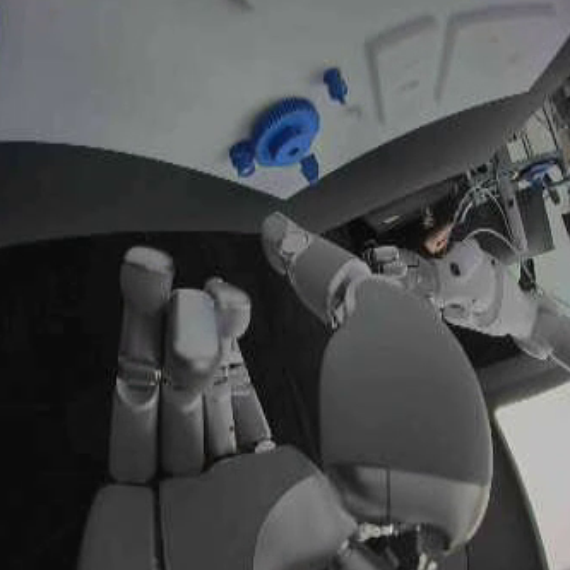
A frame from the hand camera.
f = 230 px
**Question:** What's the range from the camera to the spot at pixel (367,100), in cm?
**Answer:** I'd say 18.1 centimetres.

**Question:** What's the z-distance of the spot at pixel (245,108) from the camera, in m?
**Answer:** Looks like 0.150 metres.

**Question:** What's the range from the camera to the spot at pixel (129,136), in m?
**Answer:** Close to 0.120 metres.

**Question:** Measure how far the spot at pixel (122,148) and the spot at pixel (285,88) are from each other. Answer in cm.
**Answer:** Close to 11.7 centimetres.

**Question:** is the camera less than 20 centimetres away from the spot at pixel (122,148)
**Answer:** Yes.

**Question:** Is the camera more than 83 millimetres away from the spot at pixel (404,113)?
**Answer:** Yes.

